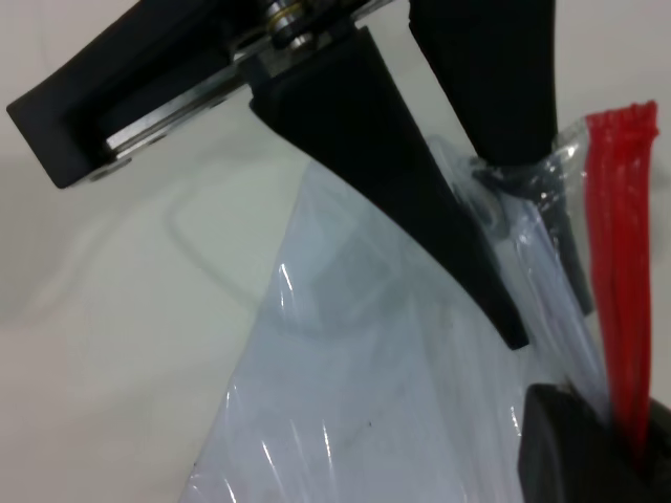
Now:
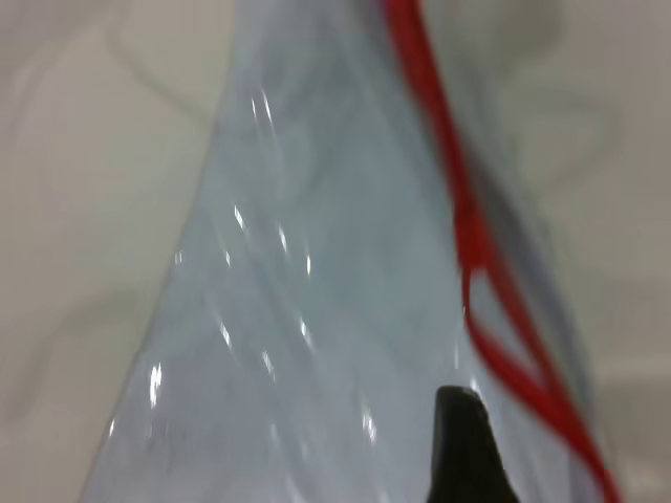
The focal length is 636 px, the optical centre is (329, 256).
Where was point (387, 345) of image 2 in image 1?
out of view
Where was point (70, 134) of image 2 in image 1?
[133, 281]
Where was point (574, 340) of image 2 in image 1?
out of view
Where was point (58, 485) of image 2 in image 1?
out of view
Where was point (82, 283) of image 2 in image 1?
[143, 445]
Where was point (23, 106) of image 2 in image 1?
[83, 249]
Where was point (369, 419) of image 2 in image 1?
out of view
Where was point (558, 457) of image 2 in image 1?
out of view
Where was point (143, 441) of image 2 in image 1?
out of view
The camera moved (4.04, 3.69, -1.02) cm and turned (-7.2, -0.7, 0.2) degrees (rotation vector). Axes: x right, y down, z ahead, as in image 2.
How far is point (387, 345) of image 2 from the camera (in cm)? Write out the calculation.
Match in image 1: out of view, so can't triangulate
Estimated depth ≈ 26.0 cm
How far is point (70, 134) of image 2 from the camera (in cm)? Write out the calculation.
Match in image 1: (133, 281)
Lens distortion: small
Corrected for the turn = (133, 281) rotated by (7.2, 0.7, -0.2) degrees = (141, 202)
Parallax in x = 141 - 70 = 71 px
Pixels from centre = 141 - 329 = -188 px
Depth = (focal length · move right - pixels from centre · move ahead) / parallax = (636 · 4.04 - (-188) · (-1.02)) / 71 = (2569.44 - 191.76) / 71 = 2377.68 / 71 = 33.5 cm
